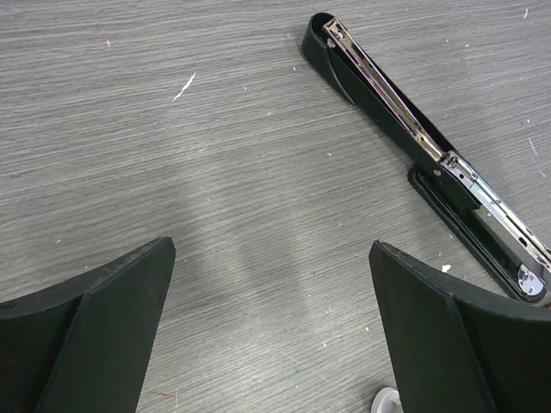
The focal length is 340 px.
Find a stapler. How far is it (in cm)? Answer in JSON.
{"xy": [477, 215], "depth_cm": 25.2}
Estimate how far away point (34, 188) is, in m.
0.20
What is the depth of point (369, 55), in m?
0.28
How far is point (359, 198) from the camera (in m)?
0.26
